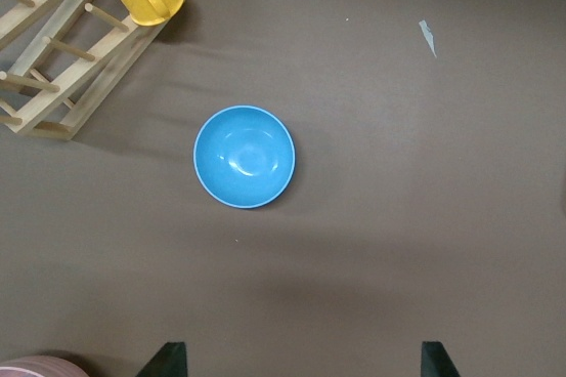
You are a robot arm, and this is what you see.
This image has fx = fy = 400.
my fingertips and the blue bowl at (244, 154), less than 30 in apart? yes
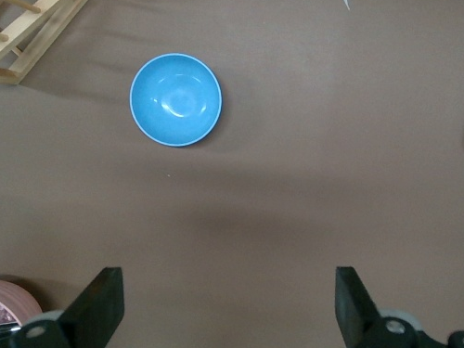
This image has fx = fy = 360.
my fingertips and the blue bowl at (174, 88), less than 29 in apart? yes
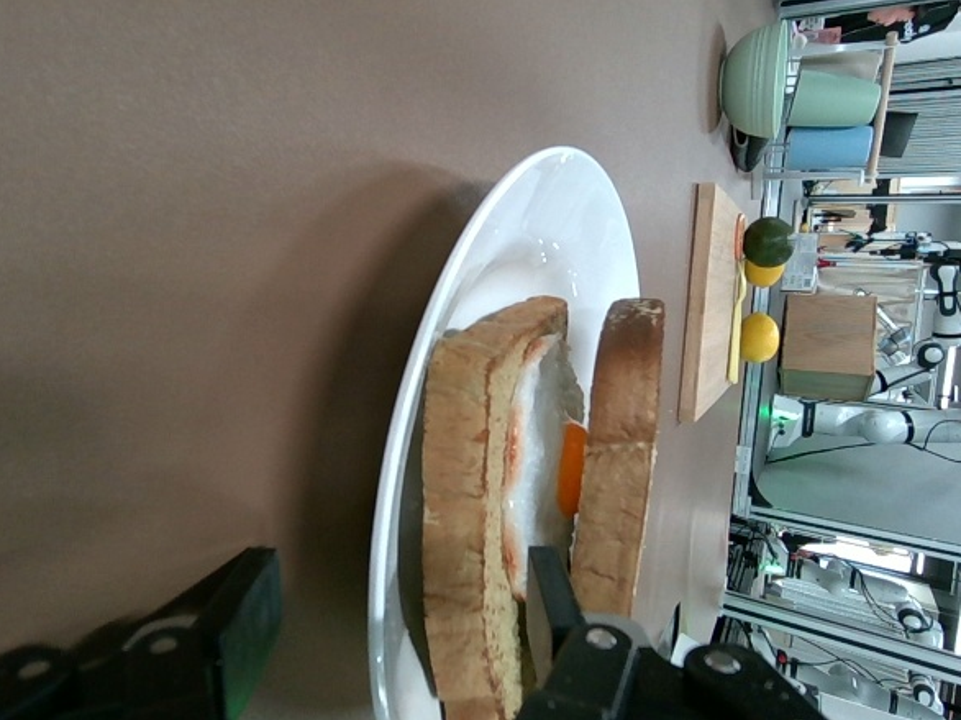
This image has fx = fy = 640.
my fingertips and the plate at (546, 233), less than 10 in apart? yes
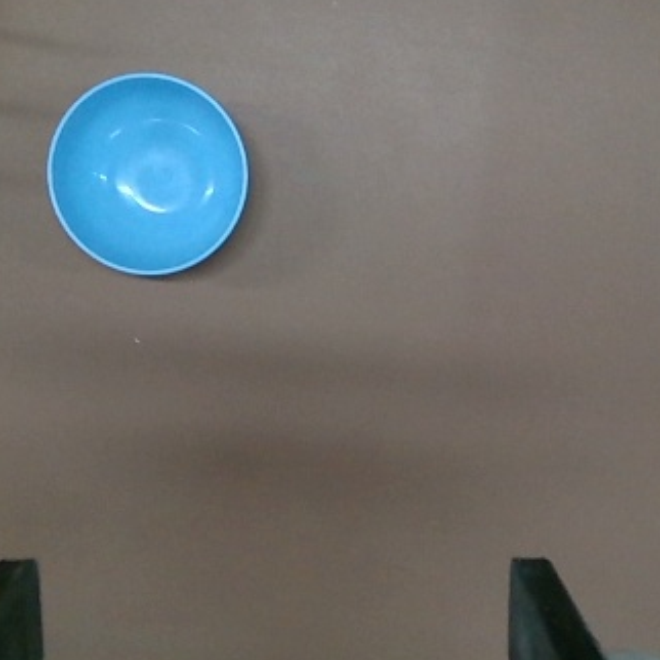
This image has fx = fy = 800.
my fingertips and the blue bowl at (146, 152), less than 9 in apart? no
